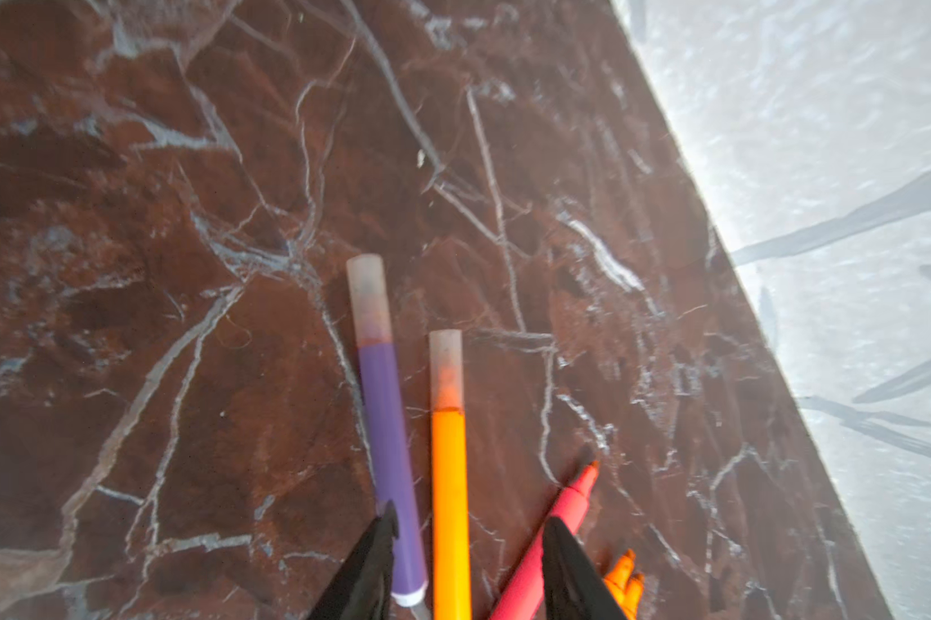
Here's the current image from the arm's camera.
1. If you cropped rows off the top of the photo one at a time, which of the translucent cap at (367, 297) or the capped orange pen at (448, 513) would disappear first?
The translucent cap
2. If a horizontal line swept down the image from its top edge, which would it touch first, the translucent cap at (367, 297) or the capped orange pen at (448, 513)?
The translucent cap
